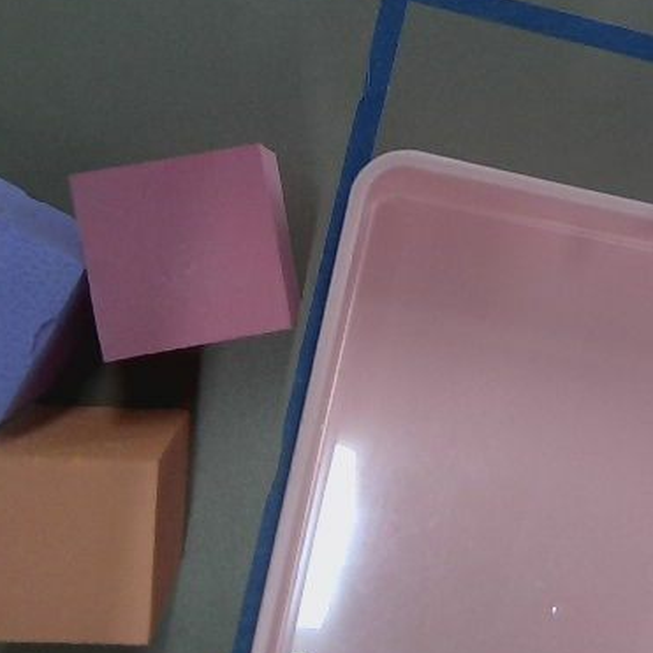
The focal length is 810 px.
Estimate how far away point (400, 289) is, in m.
0.314
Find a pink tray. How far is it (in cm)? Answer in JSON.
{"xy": [618, 439], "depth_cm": 32.6}
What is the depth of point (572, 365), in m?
0.322
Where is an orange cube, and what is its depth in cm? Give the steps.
Position in the image: (74, 497)
Edges: (70, 641), (79, 407)
Span in pixels = √((79 − 70)² + (641 − 407)²) = 234 px
True span ≈ 7.9 cm
Depth = focal length × true span ÷ span in pixels = 810 × 7.9 ÷ 234 = 27.3 cm
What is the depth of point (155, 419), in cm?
29.5
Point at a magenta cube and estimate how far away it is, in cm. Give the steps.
Position in the image: (183, 236)
Edges: (171, 159), (202, 343)
Span in pixels = √((202 − 171)² + (343 − 159)²) = 187 px
True span ≈ 5.6 cm
Depth = focal length × true span ÷ span in pixels = 810 × 5.6 ÷ 187 = 24.3 cm
